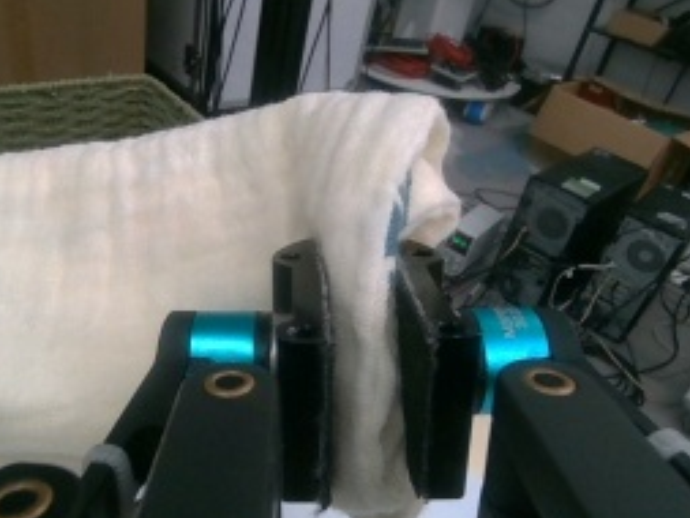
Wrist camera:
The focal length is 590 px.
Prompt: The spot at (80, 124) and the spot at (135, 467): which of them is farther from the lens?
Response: spot at (80, 124)

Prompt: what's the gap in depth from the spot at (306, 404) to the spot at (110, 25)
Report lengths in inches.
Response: 65.4

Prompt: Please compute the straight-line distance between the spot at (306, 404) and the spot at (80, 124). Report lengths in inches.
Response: 17.9

